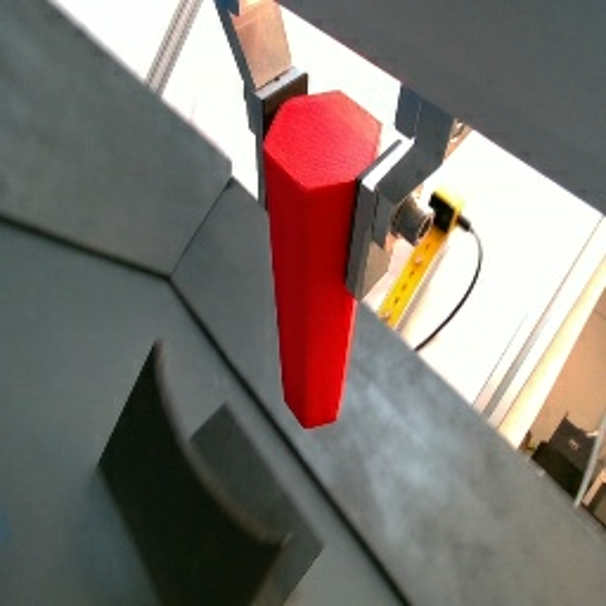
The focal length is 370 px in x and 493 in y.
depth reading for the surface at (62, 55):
43 cm
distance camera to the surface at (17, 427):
22 cm
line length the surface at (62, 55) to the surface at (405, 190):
48 cm
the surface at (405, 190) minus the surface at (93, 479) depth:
-12 cm
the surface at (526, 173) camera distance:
57 cm
